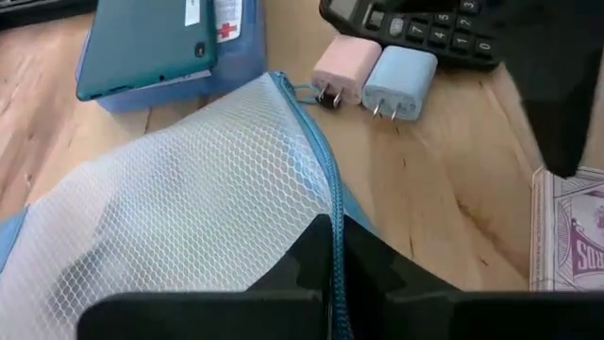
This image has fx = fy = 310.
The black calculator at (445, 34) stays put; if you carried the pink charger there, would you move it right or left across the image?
right
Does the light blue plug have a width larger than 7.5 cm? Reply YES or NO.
NO
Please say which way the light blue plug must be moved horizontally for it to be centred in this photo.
left
